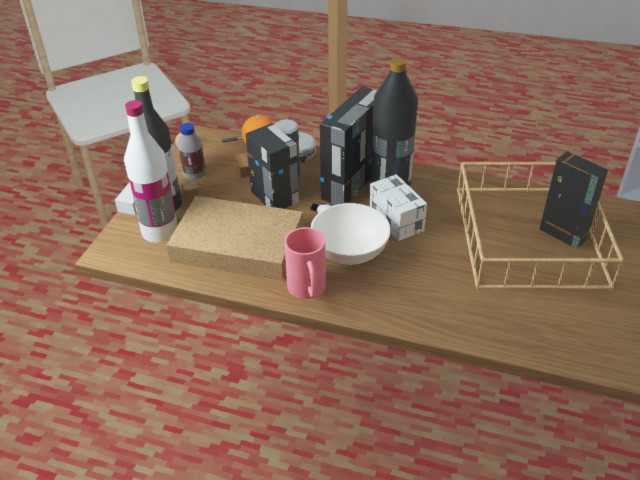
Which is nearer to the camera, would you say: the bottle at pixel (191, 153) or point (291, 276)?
point (291, 276)
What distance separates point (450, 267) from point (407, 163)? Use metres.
0.25
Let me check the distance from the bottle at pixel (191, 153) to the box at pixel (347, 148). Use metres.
0.36
